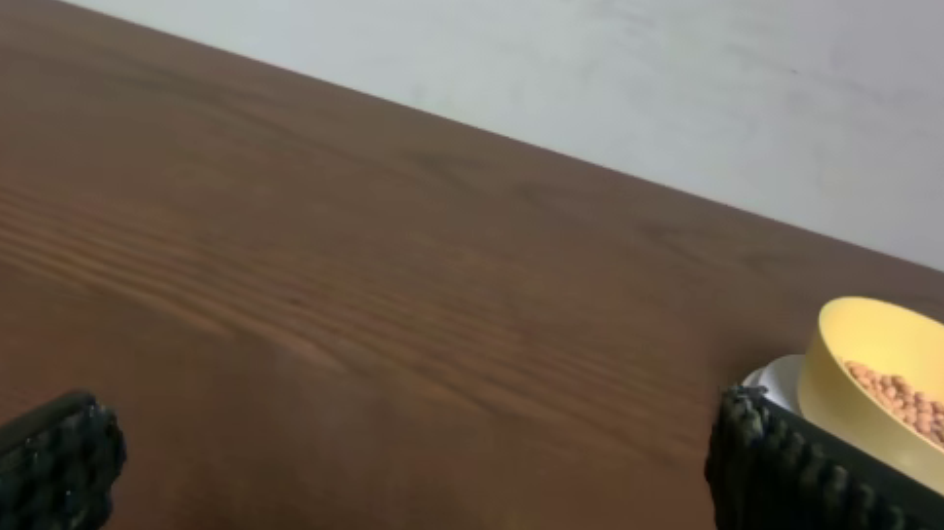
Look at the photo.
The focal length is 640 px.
the bowl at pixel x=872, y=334 sideways distance from gripper (meters): right 0.24
